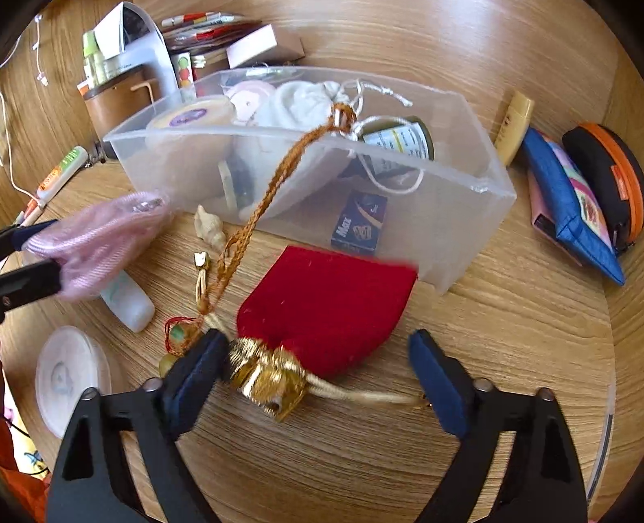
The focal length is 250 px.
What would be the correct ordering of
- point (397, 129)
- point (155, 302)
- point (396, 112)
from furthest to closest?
1. point (396, 112)
2. point (397, 129)
3. point (155, 302)

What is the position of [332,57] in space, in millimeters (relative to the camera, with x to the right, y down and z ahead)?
(15, -269, 251)

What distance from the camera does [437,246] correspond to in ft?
0.371

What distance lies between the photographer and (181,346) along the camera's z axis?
0.098 m

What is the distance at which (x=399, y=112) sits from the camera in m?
0.198

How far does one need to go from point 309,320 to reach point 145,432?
83 millimetres

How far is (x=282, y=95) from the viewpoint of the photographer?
0.438 ft

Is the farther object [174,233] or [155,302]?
[174,233]

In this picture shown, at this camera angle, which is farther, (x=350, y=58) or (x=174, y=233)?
(x=350, y=58)

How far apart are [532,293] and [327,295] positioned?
155 mm

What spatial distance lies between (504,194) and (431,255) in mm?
52

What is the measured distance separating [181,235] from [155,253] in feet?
0.077

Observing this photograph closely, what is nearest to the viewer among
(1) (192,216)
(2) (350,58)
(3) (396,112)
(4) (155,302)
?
(4) (155,302)

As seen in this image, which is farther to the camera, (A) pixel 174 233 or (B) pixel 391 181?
(A) pixel 174 233

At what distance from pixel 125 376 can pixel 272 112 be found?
17.8 centimetres

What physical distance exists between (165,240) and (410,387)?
180 millimetres

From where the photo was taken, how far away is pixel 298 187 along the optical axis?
0.115m

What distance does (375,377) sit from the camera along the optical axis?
110 millimetres

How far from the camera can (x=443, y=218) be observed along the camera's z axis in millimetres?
98

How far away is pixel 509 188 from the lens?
0.248ft

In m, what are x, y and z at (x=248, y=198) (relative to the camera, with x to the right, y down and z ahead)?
(-0.041, -0.036, 0.135)

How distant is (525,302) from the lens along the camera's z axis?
0.133 metres

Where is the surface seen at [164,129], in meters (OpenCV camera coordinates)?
(-0.088, -0.075, 0.107)
